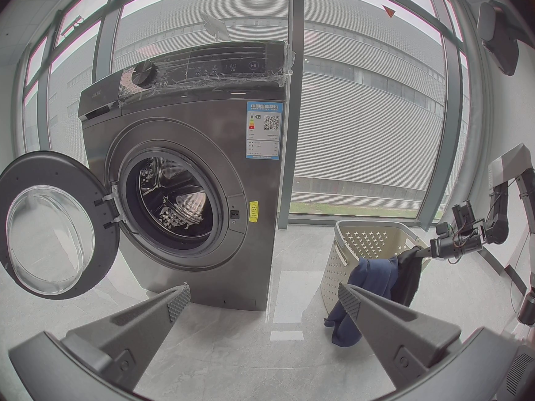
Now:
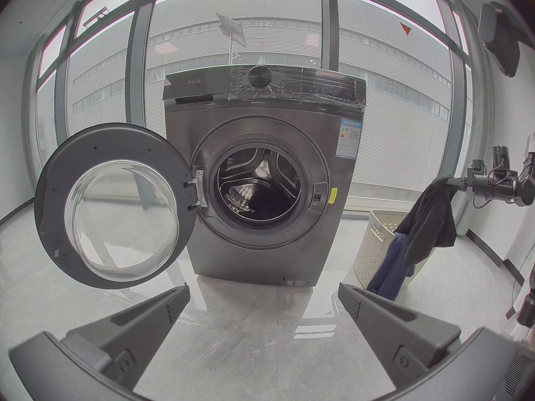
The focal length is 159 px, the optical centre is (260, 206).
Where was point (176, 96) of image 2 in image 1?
[86, 112]
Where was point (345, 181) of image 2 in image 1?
[268, 190]
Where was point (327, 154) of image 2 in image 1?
[234, 157]
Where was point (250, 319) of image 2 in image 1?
[185, 341]
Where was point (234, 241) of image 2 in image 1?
[162, 260]
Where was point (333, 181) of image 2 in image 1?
[250, 193]
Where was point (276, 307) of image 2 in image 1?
[216, 332]
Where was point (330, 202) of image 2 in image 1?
[251, 219]
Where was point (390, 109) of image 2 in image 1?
[373, 99]
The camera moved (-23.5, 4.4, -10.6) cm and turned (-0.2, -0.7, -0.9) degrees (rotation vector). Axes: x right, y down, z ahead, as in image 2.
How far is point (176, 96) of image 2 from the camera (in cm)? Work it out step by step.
Same point in image 1: (86, 112)
Lens distortion: too large to triangulate
Estimated depth ~ 36.1 cm
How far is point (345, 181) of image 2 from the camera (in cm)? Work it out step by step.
Same point in image 1: (268, 190)
Lens distortion: too large to triangulate
Estimated depth ~ 44.3 cm
